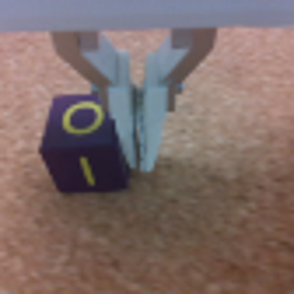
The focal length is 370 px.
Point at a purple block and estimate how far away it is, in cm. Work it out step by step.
Pixel: (82, 152)
Edges: (43, 143), (117, 143)
Apparent span = 117 - 43 = 74 px
Real span ≈ 3.2 cm
Distance = focal length × real span / apparent span = 370 × 3.2 / 74 = 16.0 cm
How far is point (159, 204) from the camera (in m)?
0.175
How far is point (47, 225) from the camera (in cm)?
17.1
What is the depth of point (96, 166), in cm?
18.0
